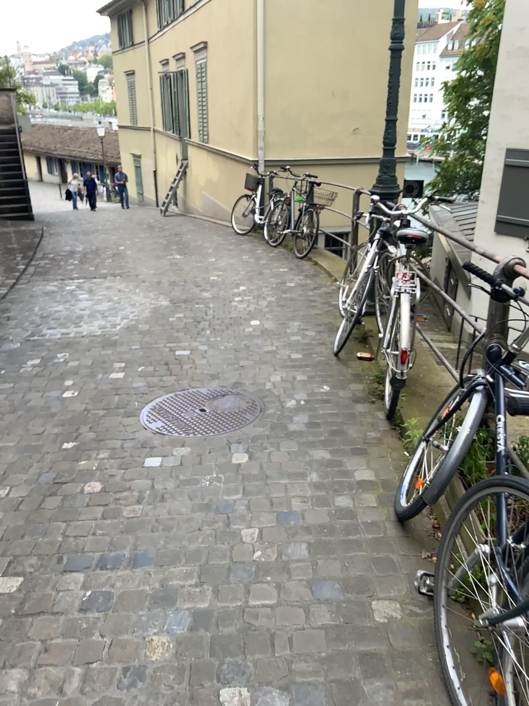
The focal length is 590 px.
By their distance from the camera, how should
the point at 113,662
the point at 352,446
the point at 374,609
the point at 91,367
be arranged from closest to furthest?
the point at 113,662 < the point at 374,609 < the point at 352,446 < the point at 91,367

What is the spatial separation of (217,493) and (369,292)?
2.11 m

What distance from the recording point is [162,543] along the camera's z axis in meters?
2.25

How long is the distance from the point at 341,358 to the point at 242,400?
960mm

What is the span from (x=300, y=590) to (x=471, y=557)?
57 cm

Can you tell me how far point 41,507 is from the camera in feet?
8.21

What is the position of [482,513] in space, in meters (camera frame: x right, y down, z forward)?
(0.79, 0.61, 2.14)

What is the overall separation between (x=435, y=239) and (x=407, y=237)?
19 centimetres

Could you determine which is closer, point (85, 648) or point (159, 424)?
point (85, 648)

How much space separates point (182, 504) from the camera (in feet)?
8.17

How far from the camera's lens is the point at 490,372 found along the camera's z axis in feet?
6.80

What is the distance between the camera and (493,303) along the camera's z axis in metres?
2.12

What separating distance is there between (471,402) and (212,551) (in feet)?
3.60

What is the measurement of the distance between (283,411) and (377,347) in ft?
3.72

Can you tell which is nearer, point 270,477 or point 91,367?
point 270,477

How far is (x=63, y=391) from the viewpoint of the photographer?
3748mm

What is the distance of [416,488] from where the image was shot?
231 cm

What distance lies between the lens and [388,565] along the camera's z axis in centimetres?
209

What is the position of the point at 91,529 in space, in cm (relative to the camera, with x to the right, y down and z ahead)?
(-68, 73, 234)

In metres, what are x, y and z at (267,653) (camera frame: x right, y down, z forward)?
(0.01, 0.91, 1.74)

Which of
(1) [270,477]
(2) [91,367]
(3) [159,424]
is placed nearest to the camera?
(1) [270,477]

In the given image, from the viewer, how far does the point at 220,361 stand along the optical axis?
13.8 feet

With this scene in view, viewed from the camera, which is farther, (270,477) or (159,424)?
(159,424)
